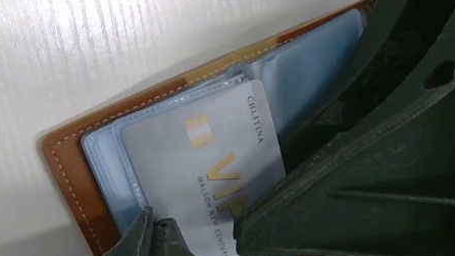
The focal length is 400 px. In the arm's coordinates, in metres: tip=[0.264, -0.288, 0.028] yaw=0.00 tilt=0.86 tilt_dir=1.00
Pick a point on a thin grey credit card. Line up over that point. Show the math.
Thin grey credit card: pixel (205, 157)
Spot straight below the gripper: (144, 219)
Offset right in the picture ≈ 0.018 m
Offset up in the picture ≈ 0.026 m
Picture right, in the arm's axes = (cos(yaw), sin(yaw)) = (cos(0.00), sin(0.00)) = (1.000, 0.000)
Picture up, in the arm's axes = (-sin(yaw), cos(yaw)) = (0.000, 1.000)
Move = offset right · picture right + offset up · picture up = 0.018 · (1.000, 0.000) + 0.026 · (0.000, 1.000) = (0.018, 0.026) m
Target = tip + move = (0.264, -0.288) + (0.018, 0.026) = (0.282, -0.262) m
Length of the move = √(0.018² + 0.026²) = 0.032 m
Lined up already (within 0.02 m)? 0.032 ≥ 0.02, so no
